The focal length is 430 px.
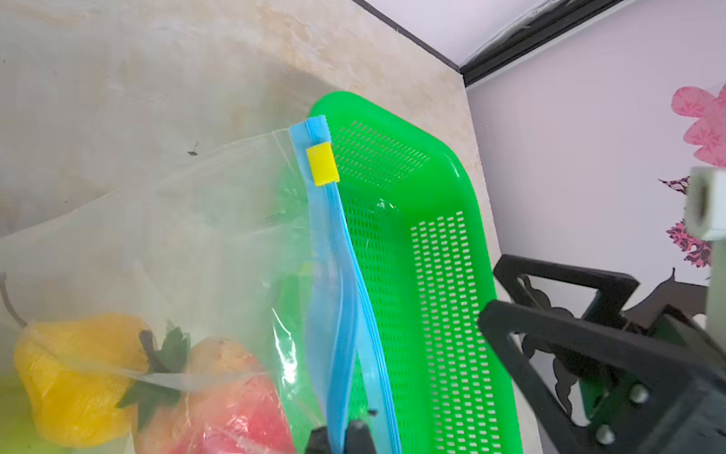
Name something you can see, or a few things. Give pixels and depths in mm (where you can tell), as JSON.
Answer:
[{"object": "zipper", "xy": [329, 250]}, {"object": "strawberry", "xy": [219, 442], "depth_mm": 189}]

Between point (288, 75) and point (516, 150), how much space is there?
1.675 ft

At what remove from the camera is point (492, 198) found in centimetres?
85.6

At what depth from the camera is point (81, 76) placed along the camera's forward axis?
12.23 inches

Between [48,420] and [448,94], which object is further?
[448,94]

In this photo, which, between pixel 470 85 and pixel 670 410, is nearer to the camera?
pixel 670 410

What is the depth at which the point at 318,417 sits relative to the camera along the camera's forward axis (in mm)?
84

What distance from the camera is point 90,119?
1.011 ft

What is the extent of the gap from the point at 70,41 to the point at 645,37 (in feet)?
2.62

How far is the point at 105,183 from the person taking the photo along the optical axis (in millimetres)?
306

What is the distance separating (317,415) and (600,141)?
2.577 feet

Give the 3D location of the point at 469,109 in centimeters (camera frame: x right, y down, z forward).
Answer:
(20.1, -21.1, 83.6)

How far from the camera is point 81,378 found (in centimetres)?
19.0

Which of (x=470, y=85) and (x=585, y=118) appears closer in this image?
(x=585, y=118)

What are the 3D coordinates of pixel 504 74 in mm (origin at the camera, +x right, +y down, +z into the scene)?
(275, -281, 860)

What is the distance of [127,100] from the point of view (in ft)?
1.09

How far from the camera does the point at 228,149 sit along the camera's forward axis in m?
0.39

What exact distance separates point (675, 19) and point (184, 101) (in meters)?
0.74
